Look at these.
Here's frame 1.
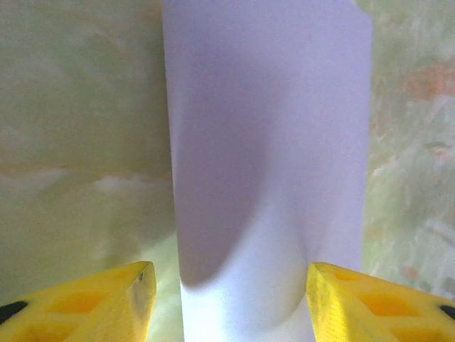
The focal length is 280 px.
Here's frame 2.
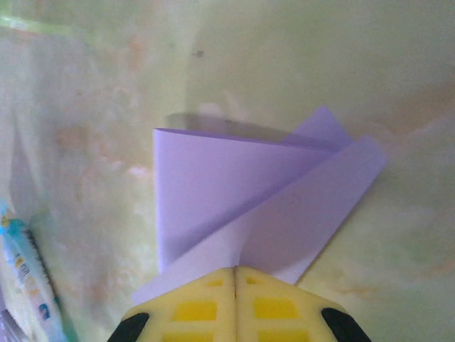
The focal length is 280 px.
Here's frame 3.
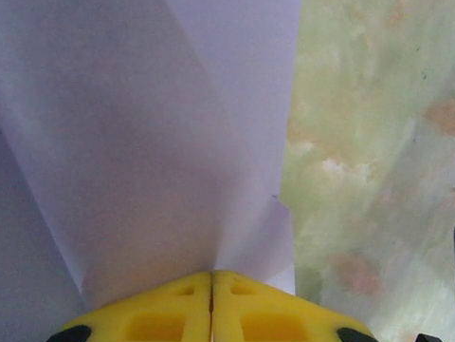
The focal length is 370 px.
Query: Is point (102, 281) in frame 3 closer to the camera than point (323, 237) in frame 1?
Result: yes
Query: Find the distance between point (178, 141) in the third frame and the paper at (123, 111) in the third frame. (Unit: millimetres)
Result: approx. 14 mm
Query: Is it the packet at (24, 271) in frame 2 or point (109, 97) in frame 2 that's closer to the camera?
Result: point (109, 97) in frame 2
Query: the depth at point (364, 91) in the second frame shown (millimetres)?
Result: approx. 70 mm
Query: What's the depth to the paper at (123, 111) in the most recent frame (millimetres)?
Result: approx. 66 mm
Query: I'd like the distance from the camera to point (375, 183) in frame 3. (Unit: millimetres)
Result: approx. 153 mm
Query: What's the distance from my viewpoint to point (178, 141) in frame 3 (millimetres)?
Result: approx. 75 mm
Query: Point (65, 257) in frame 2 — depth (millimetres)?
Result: approx. 241 mm
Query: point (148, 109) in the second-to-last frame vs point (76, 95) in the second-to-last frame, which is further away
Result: point (76, 95) in the second-to-last frame
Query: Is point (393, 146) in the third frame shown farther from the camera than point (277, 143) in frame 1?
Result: yes
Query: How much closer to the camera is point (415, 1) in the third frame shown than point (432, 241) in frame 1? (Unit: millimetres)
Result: 183 mm
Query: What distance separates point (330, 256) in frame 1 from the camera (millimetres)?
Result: approx. 114 mm
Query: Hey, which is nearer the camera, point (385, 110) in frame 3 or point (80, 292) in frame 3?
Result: point (80, 292) in frame 3
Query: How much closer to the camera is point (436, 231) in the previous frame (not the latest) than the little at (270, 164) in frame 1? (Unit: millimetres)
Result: 29 mm
